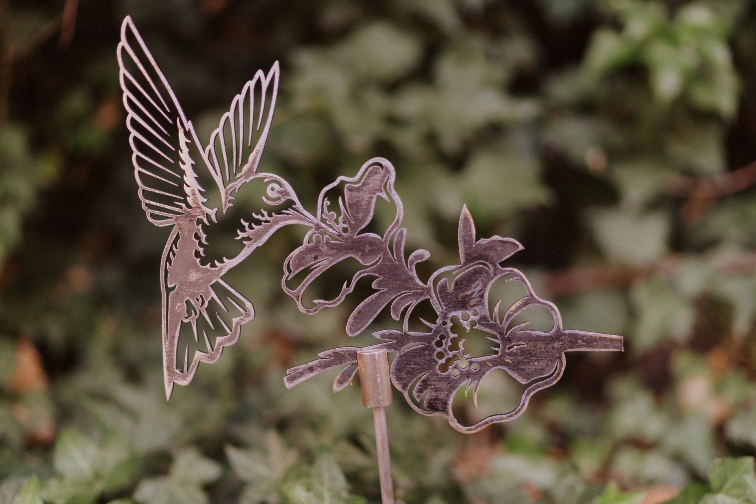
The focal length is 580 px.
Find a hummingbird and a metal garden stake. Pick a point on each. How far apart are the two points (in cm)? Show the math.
Hummingbird: at (190, 201), depth ≈ 31.1 cm
Metal garden stake: at (325, 248), depth ≈ 30.7 cm
Offset across the image ≈ 7.7 cm
Depth offset = 31.1 − 30.7 = 0.4 cm
Straight-line distance = √(offset across the image² + depth offset²) = √(7.7² + 0.4²) = 7.7 cm
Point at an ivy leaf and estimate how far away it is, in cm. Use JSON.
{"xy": [631, 235], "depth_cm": 56.4}
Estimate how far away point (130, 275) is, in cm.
64.7
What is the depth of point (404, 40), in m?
0.546
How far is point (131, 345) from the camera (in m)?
0.587
